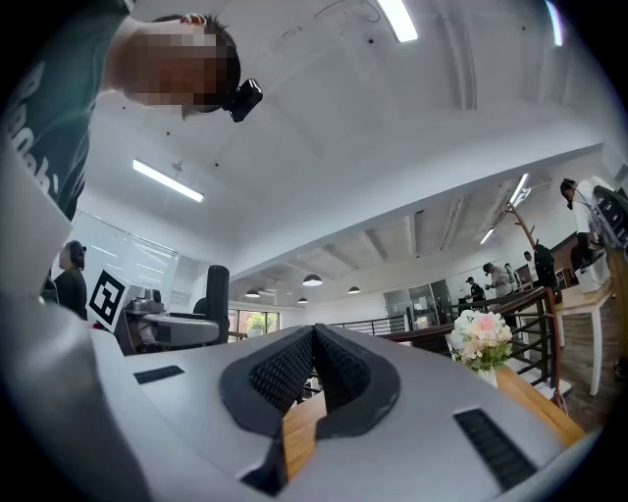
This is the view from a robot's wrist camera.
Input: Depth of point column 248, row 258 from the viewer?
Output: roughly 2730 millimeters
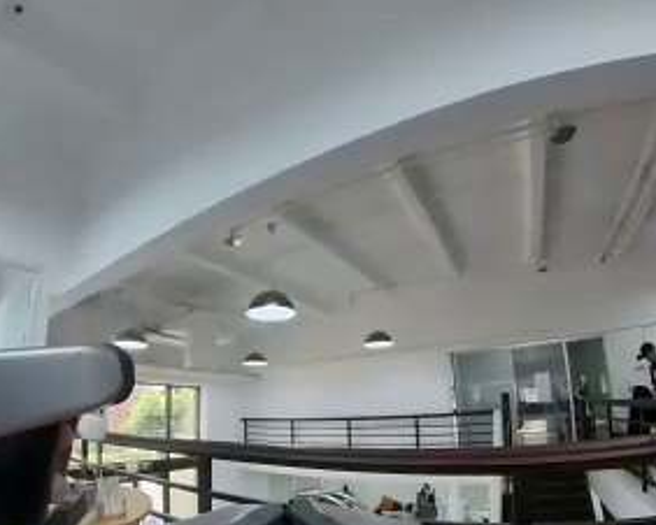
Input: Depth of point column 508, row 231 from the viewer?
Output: roughly 5198 millimeters
